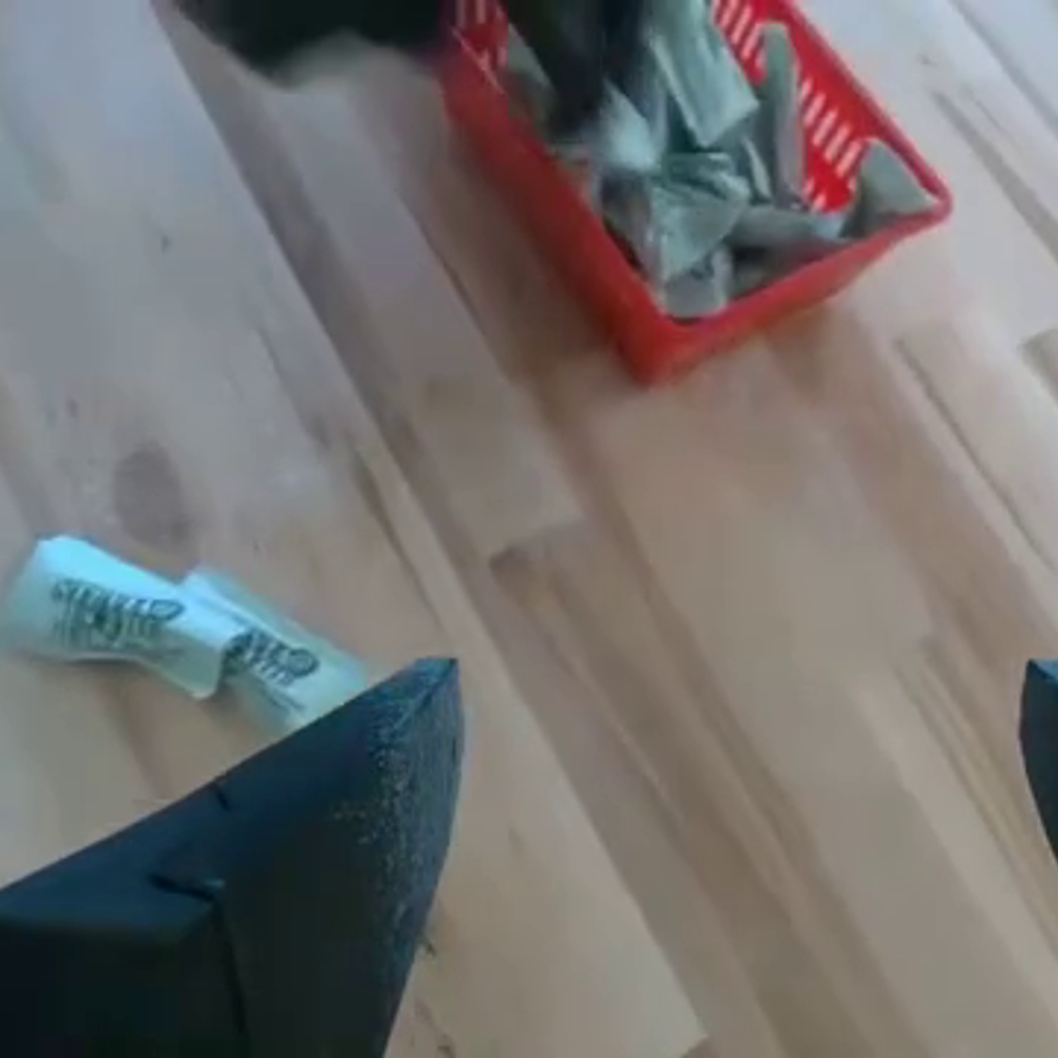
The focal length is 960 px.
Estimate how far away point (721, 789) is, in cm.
27.2
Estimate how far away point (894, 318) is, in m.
0.35
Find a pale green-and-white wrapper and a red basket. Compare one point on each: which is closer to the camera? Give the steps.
Pale green-and-white wrapper: pixel (92, 612), depth: about 24.3 cm
Red basket: pixel (841, 119), depth: about 31.1 cm
Comparison: 24.3 < 31.1
Answer: pale green-and-white wrapper
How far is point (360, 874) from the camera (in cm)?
7.8
